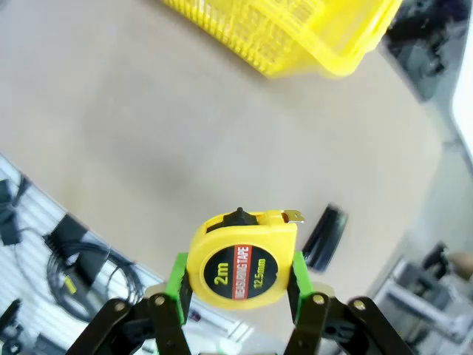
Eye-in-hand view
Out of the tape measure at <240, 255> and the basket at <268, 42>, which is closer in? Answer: Going with the tape measure.
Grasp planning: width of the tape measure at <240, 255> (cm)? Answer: That'd be about 4.9 centimetres.
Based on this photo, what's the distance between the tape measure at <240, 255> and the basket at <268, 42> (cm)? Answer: Roughly 25.6 centimetres.
